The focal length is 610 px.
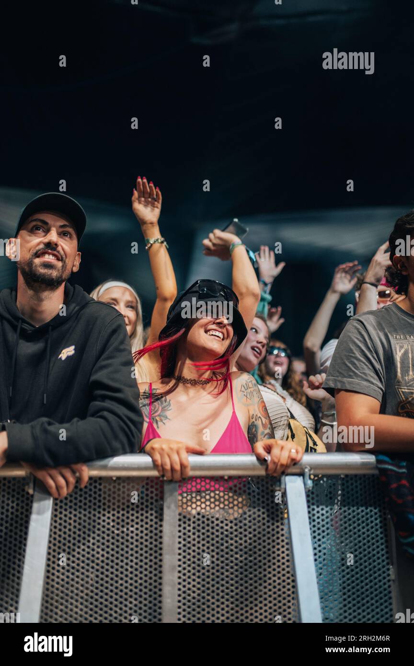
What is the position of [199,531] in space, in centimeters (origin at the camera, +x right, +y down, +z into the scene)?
(-3, 64, 197)

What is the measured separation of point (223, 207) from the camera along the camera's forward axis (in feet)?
18.2

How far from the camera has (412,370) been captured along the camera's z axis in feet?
7.84

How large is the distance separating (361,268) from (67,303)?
3.23m

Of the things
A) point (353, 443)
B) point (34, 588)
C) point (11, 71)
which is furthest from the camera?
point (11, 71)

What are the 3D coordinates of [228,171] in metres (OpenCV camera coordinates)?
(0.20, -1.46, 5.55)

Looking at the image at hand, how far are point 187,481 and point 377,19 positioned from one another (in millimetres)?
4929

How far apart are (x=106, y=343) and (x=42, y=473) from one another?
625mm

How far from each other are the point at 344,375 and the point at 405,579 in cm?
76

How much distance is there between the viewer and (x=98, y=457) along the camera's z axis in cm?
204

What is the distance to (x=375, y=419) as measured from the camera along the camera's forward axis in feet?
7.40

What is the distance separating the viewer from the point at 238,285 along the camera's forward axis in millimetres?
3908

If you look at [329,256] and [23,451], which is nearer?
[23,451]

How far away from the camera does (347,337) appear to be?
2.51m

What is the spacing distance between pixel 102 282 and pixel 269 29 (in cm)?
276

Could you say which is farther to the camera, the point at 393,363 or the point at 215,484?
the point at 393,363

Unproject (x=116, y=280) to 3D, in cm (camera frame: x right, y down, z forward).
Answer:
(-72, -42, 484)

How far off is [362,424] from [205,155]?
3.82m

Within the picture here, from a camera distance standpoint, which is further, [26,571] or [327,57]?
[327,57]

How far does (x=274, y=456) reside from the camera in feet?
6.53

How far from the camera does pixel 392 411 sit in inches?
94.2

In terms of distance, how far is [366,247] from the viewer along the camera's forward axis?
5387mm

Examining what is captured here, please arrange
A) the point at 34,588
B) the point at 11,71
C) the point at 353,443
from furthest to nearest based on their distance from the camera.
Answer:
the point at 11,71 → the point at 353,443 → the point at 34,588
